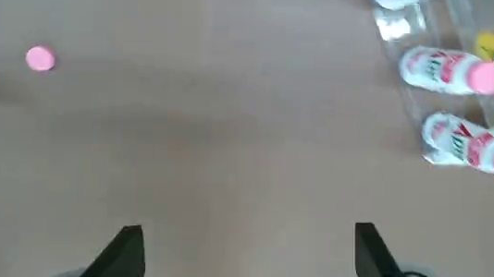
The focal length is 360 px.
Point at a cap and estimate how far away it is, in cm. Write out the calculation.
Location: (39, 59)
Edges: (25, 58), (55, 58)
Span in pixels = 55 - 25 = 30 px
Actual span ≈ 5.0 cm
Distance = focal length · actual span / span in pixels = 360 · 5.0 / 30 = 60.0 cm
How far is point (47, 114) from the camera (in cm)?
60.8
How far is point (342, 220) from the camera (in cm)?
66.2
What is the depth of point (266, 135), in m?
0.629
